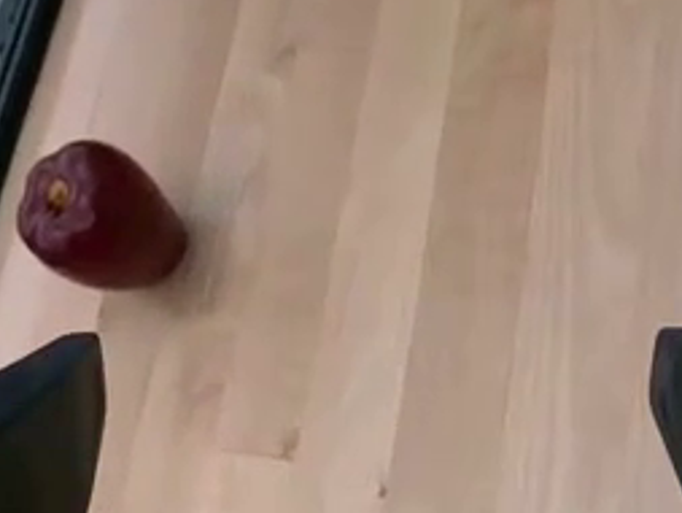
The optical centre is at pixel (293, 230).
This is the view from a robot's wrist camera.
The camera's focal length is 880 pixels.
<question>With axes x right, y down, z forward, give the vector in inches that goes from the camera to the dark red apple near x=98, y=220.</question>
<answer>[-3.6, -0.2, 16.3]</answer>
